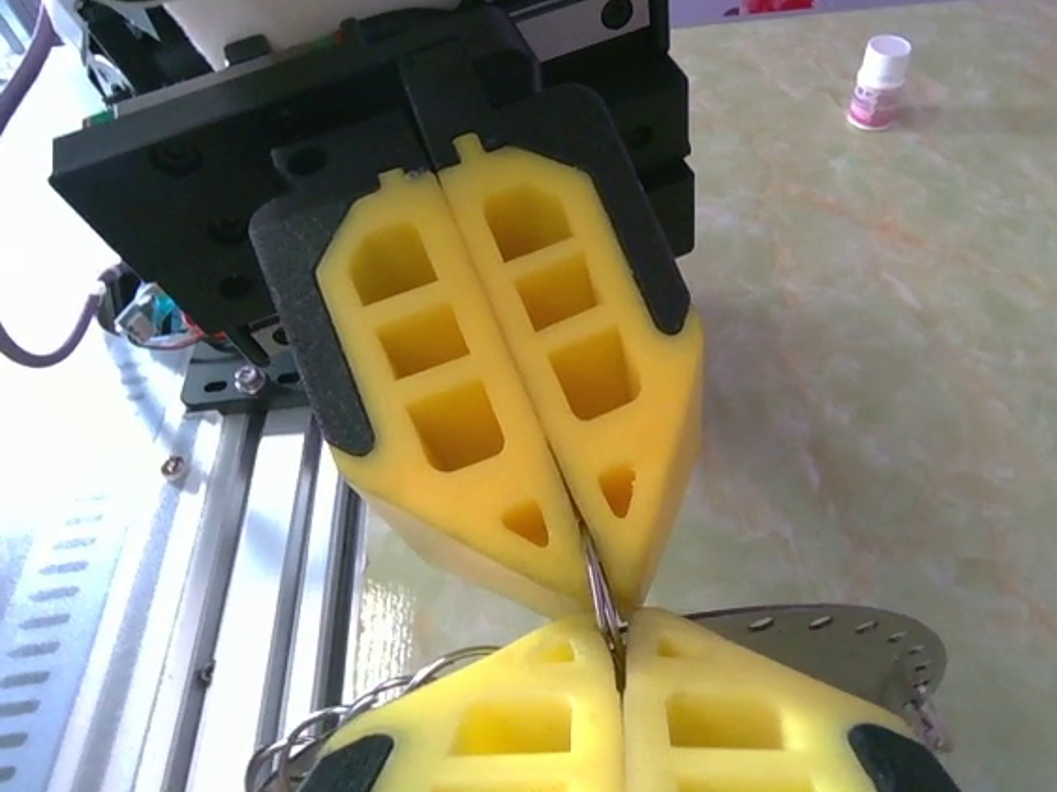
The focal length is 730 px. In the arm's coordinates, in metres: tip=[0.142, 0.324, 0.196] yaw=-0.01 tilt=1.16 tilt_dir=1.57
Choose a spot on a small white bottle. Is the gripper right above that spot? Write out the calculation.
Small white bottle: at (887, 57)
Spot straight below the gripper: (619, 649)
Offset right in the image ≈ 0.164 m
Offset up in the image ≈ 0.386 m
Image right, in the arm's axes = (cos(yaw), sin(yaw)) = (cos(-0.01), sin(-0.01)) = (1.000, -0.010)
Image up, in the arm's axes = (-sin(yaw), cos(yaw)) = (0.010, 1.000)
Move = offset right × image right + offset up × image up = 0.164 × (1.000, -0.010) + 0.386 × (0.010, 1.000) = (0.168, 0.384) m
Target = tip + move = (0.142, 0.324) + (0.168, 0.384) = (0.310, 0.708) m
Distance to move = √(0.168² + 0.384²) = 0.419 m
Lined up (within 0.02 m)? 0.419 ≥ 0.02, so no
